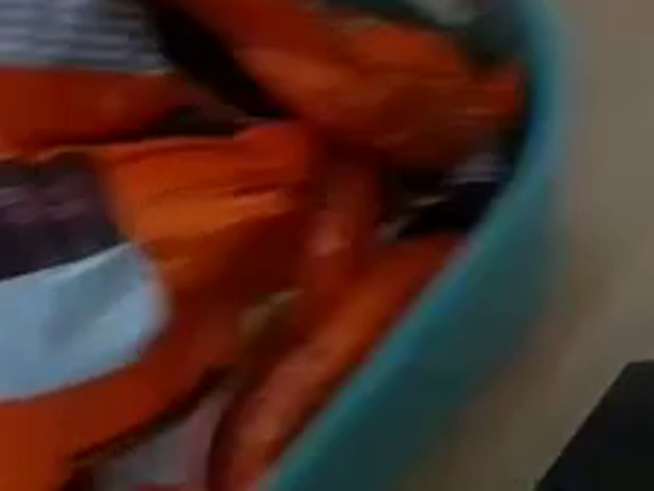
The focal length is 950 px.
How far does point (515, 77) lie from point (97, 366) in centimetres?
6.9

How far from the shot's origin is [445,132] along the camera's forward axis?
0.463ft

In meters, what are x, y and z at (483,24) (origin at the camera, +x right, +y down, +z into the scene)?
(0.023, -0.033, 0.140)

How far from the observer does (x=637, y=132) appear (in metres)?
0.170

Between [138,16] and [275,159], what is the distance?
1.11 inches

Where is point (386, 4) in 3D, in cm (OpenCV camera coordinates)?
(1.0, -3.9, 15.4)

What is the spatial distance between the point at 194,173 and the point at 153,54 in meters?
0.020

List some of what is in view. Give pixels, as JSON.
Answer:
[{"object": "teal bowl", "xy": [474, 264]}]

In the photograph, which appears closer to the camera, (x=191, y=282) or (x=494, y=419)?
(x=191, y=282)

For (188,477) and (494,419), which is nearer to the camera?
(188,477)

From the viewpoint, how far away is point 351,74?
0.140m

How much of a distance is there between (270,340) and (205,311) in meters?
0.011

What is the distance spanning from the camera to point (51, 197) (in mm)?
137

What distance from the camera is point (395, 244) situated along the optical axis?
0.146 metres

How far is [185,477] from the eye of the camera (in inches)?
5.42

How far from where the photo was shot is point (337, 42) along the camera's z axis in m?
0.142

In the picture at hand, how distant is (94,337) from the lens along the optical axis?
132mm
